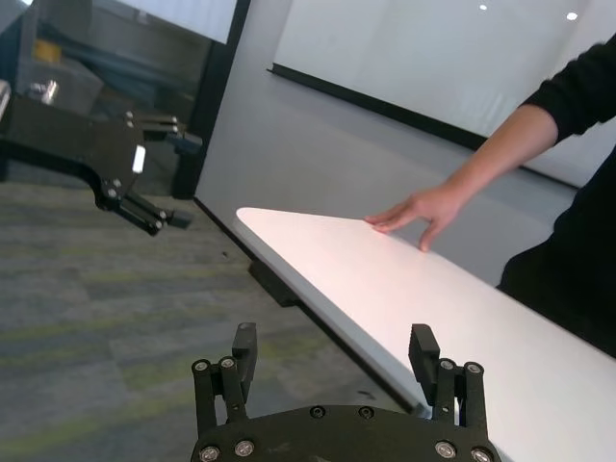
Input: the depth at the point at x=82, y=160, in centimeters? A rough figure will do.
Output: 29 centimeters
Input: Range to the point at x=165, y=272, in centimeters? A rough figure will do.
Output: 174 centimeters
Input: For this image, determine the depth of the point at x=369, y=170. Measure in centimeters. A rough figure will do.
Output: 162 centimeters
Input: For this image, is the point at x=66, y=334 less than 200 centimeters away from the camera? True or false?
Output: True
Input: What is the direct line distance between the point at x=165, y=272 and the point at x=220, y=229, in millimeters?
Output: 700 millimeters
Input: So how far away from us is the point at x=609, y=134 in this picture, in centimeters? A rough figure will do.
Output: 104 centimeters
